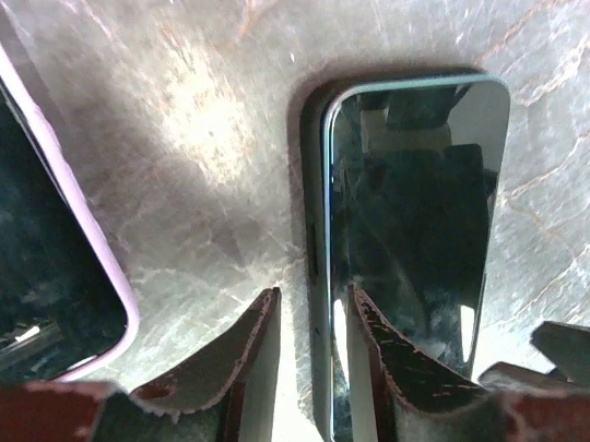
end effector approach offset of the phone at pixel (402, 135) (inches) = 1.6
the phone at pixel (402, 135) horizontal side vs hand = right
